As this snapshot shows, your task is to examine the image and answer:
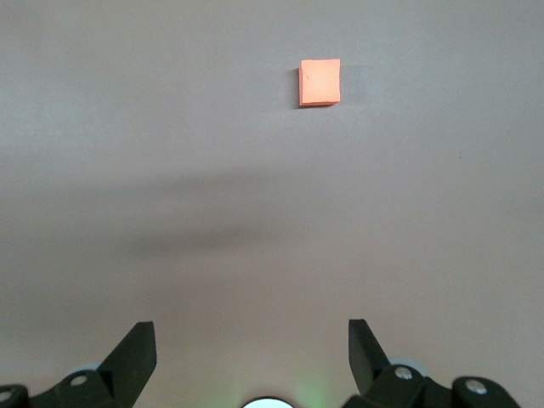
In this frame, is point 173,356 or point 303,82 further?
point 173,356

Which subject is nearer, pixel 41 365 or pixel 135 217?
pixel 135 217

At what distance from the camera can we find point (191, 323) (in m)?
0.653

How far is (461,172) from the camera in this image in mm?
581

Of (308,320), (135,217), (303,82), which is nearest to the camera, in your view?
(303,82)

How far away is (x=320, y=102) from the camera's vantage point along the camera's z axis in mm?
527

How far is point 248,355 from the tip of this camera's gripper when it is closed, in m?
0.564

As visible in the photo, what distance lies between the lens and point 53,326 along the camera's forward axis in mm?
656

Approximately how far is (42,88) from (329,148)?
0.507 meters

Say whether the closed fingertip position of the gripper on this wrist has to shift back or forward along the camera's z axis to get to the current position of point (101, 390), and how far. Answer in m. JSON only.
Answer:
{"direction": "back", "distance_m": 0.065}

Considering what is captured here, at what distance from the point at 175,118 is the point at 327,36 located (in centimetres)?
29.0

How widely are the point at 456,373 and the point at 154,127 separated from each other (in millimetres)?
768

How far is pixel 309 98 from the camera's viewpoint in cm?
52.1

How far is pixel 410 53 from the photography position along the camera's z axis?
539mm

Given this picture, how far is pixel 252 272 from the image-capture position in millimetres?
628

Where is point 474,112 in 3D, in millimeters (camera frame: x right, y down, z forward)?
(343, -159, 558)

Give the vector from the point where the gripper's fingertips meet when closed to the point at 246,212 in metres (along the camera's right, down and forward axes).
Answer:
(-0.039, -0.047, 0.440)

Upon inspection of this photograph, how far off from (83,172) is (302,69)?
0.426 metres

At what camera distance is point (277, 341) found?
2.166ft

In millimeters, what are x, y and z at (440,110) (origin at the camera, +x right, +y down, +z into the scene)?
(285, -163, 558)

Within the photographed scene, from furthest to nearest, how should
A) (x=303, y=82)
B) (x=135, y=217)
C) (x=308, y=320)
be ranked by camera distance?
(x=308, y=320) > (x=135, y=217) > (x=303, y=82)

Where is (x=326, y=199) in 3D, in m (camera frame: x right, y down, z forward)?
(0.095, -0.011, 0.596)

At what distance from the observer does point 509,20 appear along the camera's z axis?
0.524m

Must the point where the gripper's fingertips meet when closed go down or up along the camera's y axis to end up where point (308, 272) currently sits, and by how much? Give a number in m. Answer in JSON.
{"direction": "down", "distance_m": 0.068}

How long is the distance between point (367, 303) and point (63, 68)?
27.28 inches

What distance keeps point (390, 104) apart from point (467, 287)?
0.381m

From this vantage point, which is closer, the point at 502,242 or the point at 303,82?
the point at 303,82
